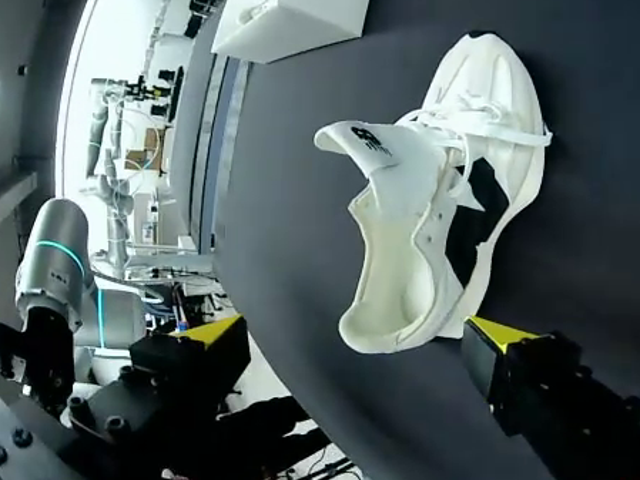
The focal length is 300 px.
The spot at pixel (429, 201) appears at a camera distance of 174 mm.
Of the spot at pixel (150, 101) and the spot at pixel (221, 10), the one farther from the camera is the spot at pixel (150, 101).
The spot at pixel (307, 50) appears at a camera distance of 478 mm.
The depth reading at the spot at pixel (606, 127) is 138 mm.
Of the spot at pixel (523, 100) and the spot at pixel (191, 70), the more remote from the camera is the spot at pixel (191, 70).
